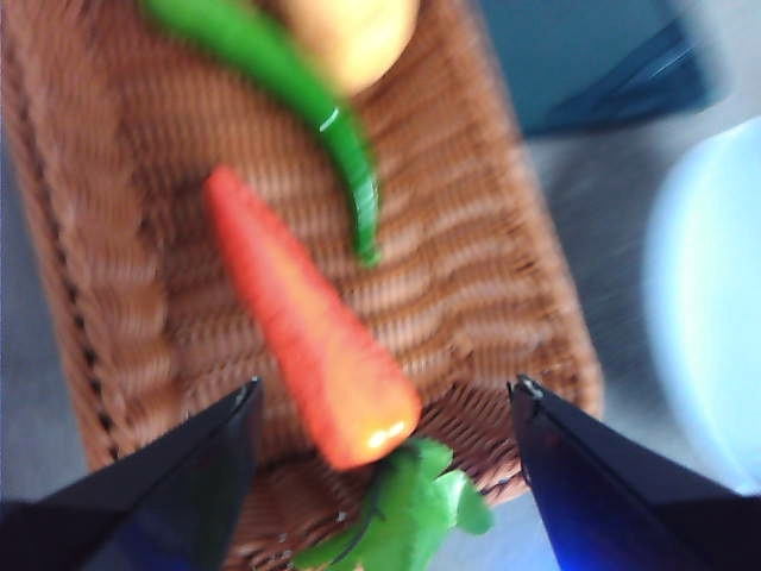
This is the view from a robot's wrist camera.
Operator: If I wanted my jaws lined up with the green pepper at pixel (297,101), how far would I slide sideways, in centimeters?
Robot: 4.2 cm left
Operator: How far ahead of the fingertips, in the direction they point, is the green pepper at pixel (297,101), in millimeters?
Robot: 145 mm
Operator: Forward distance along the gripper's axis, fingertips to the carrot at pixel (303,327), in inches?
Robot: 2.7 in
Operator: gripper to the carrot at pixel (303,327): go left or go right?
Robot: left
